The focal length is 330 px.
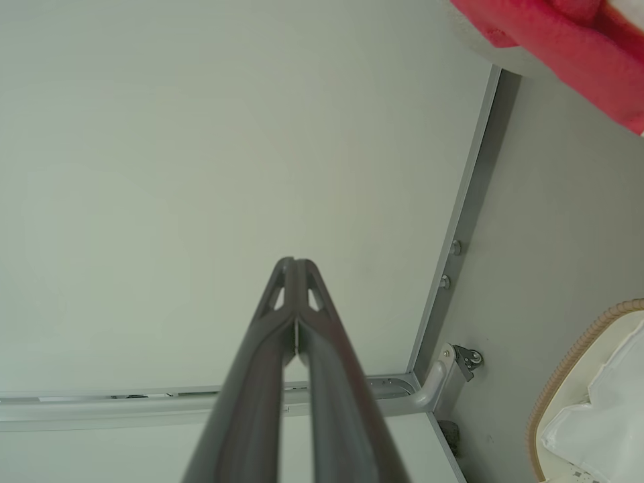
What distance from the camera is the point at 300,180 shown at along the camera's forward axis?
2.148 ft

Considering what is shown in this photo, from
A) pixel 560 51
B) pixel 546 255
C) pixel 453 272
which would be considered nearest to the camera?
pixel 560 51

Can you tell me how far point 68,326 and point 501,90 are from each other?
3.577 feet

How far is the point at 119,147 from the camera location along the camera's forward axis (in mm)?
559

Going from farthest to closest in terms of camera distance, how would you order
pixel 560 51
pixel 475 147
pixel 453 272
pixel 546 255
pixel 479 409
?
pixel 453 272 → pixel 479 409 → pixel 475 147 → pixel 546 255 → pixel 560 51

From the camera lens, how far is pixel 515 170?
2.217ft

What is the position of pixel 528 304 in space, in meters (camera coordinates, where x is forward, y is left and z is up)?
(0.647, -0.382, -0.118)

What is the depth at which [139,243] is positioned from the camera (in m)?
0.648

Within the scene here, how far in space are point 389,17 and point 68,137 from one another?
590 mm

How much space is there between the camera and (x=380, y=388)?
94.5 cm

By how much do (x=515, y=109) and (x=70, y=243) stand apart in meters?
0.931

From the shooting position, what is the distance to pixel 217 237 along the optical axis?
26.82 inches

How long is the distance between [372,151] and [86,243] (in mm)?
608

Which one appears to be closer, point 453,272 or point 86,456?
point 86,456

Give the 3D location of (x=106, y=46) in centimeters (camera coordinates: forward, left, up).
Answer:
(48.8, 34.9, 31.9)

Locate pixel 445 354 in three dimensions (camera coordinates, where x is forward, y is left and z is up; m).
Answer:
(0.785, -0.280, -0.259)

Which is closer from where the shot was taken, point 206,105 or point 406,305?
point 206,105

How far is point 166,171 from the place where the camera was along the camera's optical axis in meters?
0.596

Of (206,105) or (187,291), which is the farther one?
(187,291)

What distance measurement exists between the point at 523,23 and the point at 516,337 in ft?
2.108

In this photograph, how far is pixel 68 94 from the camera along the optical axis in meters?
0.502

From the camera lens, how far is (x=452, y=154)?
681mm

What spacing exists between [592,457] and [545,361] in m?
0.209
